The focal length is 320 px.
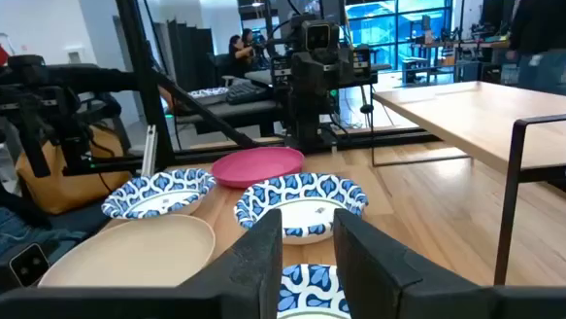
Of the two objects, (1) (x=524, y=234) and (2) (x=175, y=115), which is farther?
(2) (x=175, y=115)

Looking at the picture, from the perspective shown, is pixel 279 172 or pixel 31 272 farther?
pixel 279 172

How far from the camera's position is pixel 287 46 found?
1.999 ft

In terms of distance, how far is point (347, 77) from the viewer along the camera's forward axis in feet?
1.79

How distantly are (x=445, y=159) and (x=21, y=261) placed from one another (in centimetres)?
69.9

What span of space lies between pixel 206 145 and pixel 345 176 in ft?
1.45

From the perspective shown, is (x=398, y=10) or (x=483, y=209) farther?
(x=398, y=10)

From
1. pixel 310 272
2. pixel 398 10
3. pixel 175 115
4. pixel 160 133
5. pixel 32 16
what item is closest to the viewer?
pixel 310 272

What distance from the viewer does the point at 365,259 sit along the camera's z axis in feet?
0.25

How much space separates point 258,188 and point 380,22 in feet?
12.22

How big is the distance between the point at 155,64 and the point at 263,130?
46.2 centimetres

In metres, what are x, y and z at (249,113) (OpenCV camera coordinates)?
(-0.111, -0.154, 1.067)

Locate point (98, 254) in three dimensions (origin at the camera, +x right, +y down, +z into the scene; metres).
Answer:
(-0.247, 0.127, 0.414)

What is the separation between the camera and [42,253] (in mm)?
400

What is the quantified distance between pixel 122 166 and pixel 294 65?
0.53 metres

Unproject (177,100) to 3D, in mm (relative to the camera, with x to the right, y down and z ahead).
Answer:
(-270, -149, 806)

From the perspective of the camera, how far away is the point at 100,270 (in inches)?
15.27

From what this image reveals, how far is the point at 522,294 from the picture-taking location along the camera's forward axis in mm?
35

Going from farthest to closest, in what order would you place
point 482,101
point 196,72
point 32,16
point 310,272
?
point 32,16 > point 196,72 > point 482,101 > point 310,272

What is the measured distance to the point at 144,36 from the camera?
68.6 cm

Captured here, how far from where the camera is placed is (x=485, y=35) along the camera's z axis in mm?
3767

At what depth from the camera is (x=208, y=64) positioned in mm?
2820

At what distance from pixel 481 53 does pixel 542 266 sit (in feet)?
13.70
